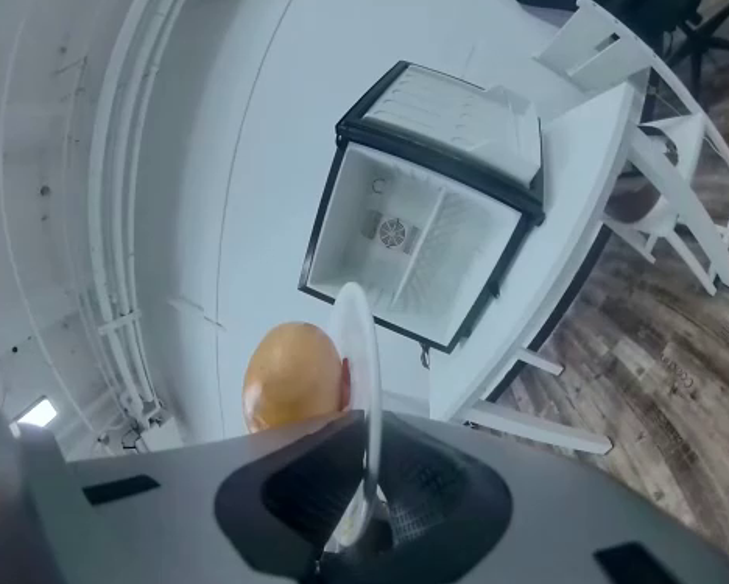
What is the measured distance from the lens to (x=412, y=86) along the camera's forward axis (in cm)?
48.5

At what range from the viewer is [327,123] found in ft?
3.360

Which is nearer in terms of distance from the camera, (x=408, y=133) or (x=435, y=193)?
(x=408, y=133)

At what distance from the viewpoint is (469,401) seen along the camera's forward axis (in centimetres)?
51.4

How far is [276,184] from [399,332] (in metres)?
1.073

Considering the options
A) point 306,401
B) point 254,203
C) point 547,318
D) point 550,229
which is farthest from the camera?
point 254,203

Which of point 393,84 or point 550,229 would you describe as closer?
point 550,229

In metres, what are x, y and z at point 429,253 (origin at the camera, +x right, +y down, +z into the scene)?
(0.202, -0.122, 0.717)

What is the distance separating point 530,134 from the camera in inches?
16.59

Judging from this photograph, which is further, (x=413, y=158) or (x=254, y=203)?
(x=254, y=203)

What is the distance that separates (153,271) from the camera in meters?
1.645

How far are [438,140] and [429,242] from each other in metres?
0.335

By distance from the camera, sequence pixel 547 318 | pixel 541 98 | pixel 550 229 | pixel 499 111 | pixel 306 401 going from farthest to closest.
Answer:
pixel 547 318 > pixel 541 98 > pixel 499 111 > pixel 550 229 > pixel 306 401

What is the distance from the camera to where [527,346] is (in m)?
1.159

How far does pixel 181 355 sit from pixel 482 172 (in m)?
2.682

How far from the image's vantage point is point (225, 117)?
1096 mm

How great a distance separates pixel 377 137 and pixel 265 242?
109.0cm

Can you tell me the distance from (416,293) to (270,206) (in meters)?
0.976

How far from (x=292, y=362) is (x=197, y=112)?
1823 mm

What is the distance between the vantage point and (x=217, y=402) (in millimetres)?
2097

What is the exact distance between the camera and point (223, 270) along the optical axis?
1469 millimetres

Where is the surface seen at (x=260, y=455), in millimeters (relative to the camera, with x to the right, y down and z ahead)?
(-33, 51, 62)

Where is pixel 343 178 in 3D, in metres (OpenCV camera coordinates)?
(-0.050, -0.264, 0.518)
